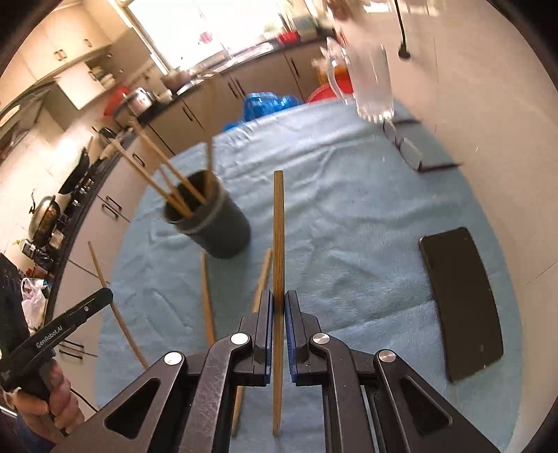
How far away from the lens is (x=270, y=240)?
28.4 cm

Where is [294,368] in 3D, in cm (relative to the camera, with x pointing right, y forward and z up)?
(0.7, 7.0, -4.8)

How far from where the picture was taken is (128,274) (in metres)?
0.370

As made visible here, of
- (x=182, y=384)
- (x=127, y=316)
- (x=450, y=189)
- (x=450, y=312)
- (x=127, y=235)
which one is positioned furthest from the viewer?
(x=127, y=235)

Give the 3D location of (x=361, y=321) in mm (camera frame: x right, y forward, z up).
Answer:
(86, 192, -80)

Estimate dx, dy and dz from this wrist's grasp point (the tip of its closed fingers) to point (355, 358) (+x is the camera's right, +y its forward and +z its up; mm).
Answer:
(30, -59, -9)

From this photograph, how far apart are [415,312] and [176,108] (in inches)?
64.37

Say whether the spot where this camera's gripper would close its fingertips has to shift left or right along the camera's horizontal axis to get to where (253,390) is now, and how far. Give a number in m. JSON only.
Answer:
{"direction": "left", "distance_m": 0.025}

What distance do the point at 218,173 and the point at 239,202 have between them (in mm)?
124

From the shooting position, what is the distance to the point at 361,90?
302 mm

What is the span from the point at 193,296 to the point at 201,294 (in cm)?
1.6

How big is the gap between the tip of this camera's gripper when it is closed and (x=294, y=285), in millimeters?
114

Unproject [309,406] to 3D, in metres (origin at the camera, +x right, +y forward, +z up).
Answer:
(0.033, 0.163, -0.163)

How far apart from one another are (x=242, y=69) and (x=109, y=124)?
1273 millimetres

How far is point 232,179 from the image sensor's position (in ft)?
1.263

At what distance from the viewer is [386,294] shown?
7.70 inches

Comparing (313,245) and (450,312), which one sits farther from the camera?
(313,245)

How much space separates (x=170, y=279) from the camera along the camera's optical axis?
316 millimetres

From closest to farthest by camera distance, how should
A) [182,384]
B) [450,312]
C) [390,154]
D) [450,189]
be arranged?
[182,384] < [450,312] < [450,189] < [390,154]

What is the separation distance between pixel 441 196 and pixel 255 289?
27.5cm

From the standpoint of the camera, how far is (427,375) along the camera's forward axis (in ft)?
0.442

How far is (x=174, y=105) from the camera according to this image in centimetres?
115.0

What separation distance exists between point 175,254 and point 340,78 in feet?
3.662

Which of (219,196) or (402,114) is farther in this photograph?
(402,114)

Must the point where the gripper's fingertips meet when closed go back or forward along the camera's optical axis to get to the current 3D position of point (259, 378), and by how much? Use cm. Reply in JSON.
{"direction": "back", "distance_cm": 6.3}

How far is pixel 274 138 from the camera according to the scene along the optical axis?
41.2 cm

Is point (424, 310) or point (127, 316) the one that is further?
point (127, 316)
